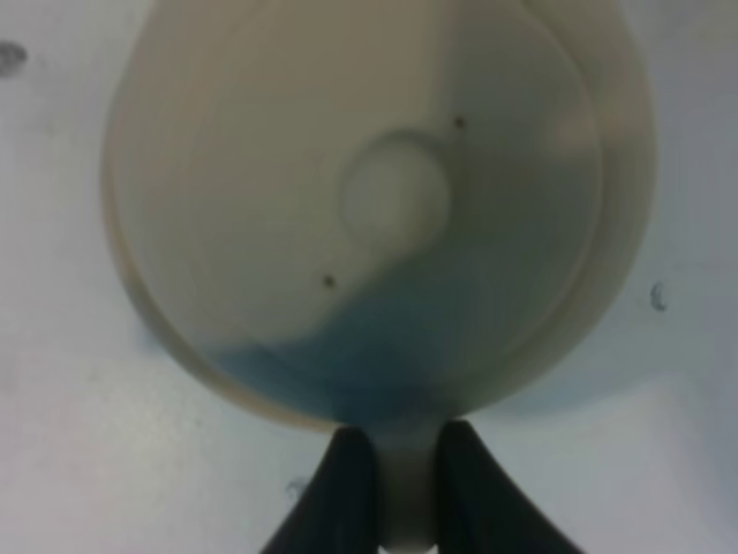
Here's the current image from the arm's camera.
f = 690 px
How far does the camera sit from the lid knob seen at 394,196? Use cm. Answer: 15.3 cm
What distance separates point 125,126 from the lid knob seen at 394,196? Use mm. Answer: 60 mm
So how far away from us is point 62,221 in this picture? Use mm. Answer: 155 mm
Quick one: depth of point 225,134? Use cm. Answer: 14.9 cm
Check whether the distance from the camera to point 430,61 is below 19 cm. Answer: yes
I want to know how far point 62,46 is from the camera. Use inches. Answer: 5.9 in
